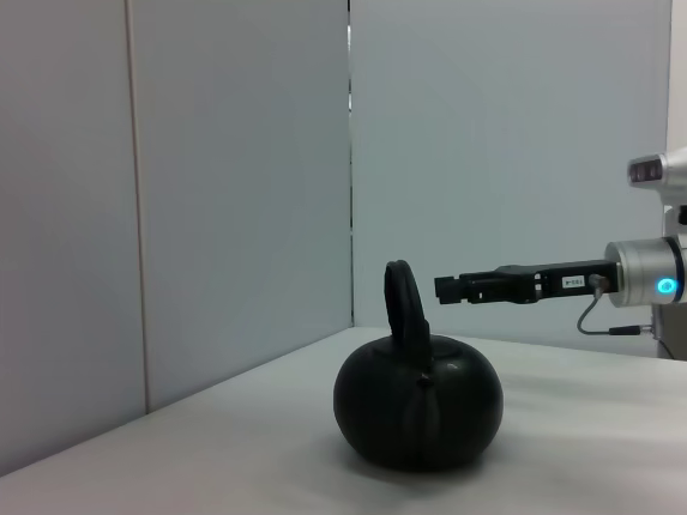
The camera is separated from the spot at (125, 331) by 66 cm.
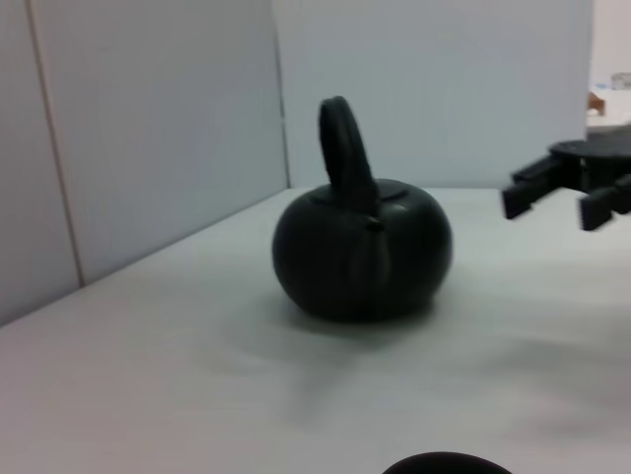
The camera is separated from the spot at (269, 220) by 72 cm.
